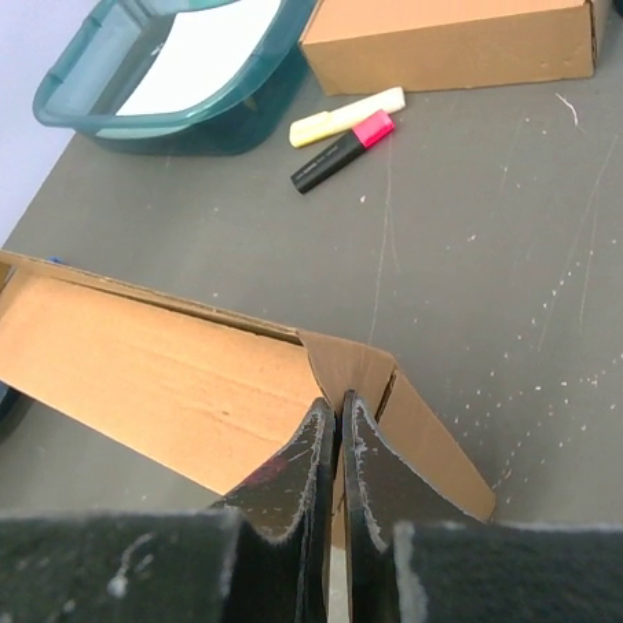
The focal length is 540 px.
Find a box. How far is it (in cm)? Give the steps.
Position in the image: (365, 47)
Endpoints: (301, 47), (598, 47)
Apparent size = 598 - 301 = 297 px
True size ≈ 26.0 cm
Distance = focal length × true size / apparent size = 540 × 26.0 / 297 = 47.3 cm
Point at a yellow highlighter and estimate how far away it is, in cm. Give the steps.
Position in the image: (322, 124)
Endpoints: (288, 137), (404, 96)
Apparent size = √((404 - 288)² + (137 - 96)²) = 123 px
True size ≈ 11.8 cm
Distance = focal length × true size / apparent size = 540 × 11.8 / 123 = 51.8 cm
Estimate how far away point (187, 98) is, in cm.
59.1
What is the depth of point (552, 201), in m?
0.393
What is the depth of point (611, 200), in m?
0.374
